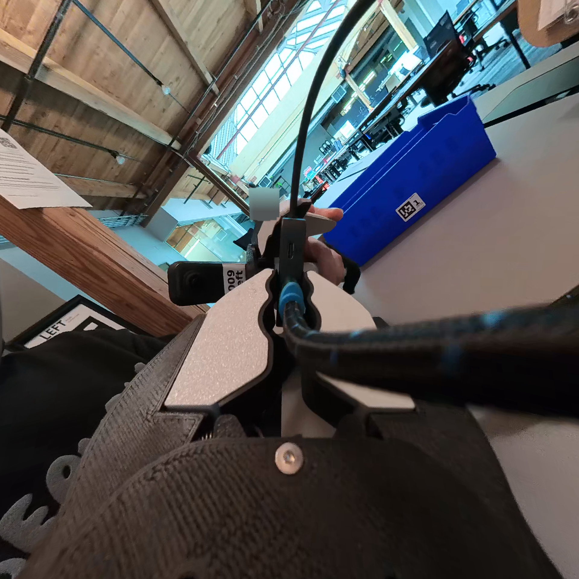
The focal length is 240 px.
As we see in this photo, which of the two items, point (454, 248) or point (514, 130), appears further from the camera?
point (514, 130)

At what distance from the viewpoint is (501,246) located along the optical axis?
0.813 feet

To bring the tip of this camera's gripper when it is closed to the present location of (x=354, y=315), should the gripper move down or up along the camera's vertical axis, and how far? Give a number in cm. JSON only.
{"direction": "down", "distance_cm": 1.8}

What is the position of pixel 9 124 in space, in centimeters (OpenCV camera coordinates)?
(-233.7, -137.5, 203.0)

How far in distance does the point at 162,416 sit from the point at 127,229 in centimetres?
588.1

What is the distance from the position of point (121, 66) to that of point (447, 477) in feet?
14.850

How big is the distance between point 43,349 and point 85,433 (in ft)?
0.508

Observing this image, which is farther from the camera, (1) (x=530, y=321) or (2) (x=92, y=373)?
(2) (x=92, y=373)

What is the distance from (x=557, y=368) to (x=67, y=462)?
14.86 inches

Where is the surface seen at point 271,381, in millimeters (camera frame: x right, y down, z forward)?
(-6, 29, 77)

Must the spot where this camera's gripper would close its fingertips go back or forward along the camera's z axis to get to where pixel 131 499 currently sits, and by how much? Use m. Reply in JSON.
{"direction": "back", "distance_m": 0.100}

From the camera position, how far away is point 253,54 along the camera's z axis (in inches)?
168.32

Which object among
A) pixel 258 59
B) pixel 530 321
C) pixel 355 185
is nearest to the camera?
pixel 530 321

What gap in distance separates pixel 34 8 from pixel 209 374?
3.663 meters

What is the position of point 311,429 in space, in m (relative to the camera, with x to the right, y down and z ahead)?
(0.026, 0.160, 0.276)

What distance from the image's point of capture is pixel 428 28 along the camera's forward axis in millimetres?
4654

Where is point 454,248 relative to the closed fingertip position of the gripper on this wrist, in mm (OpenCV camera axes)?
(204, -43, 157)

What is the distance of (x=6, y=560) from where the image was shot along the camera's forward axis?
186 mm

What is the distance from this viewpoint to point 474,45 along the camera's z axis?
2740 millimetres

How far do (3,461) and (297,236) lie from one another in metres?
0.344

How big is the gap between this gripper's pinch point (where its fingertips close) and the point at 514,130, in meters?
0.493

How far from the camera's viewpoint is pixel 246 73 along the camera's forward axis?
447.4 centimetres

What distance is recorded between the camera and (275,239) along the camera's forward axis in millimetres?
200

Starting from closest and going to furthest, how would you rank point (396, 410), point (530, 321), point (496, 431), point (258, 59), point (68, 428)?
point (530, 321) < point (396, 410) < point (496, 431) < point (68, 428) < point (258, 59)

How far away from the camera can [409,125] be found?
3.965 meters

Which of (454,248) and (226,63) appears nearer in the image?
(454,248)

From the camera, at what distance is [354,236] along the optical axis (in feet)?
1.457
